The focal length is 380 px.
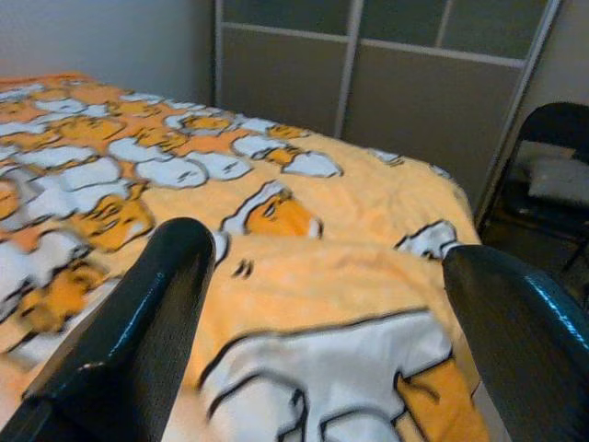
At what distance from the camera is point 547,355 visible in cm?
6.5

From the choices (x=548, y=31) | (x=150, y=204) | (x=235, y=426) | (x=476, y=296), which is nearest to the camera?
(x=476, y=296)

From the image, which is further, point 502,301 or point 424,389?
point 424,389

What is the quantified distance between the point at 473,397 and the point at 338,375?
0.462 feet

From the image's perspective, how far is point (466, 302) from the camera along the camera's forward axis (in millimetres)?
94

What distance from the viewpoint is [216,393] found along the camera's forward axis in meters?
0.274

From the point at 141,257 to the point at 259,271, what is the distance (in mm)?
289

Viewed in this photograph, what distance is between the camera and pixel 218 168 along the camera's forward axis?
2.176ft

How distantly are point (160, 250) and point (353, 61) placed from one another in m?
1.512

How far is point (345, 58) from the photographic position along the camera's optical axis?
1.436 metres

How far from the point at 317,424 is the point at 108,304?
0.265 meters

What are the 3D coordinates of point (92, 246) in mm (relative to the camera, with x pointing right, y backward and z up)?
(-226, -413, -25)

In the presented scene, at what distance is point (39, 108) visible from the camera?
87.1 centimetres

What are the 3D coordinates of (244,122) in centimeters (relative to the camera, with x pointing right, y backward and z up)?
(-12.8, -91.4, 24.5)

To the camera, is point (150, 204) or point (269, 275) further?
point (150, 204)

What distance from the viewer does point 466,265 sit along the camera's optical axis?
94mm

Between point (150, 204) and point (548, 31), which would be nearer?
point (150, 204)

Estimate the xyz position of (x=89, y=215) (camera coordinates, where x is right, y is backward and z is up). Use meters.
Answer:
(-0.270, -0.487, 0.011)

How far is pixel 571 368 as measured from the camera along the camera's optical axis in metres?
0.060

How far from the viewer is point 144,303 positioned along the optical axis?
65 millimetres

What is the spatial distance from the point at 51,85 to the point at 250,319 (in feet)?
3.560

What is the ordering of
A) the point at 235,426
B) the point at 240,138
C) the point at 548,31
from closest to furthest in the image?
the point at 235,426 → the point at 240,138 → the point at 548,31

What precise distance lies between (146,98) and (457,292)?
1.106 m
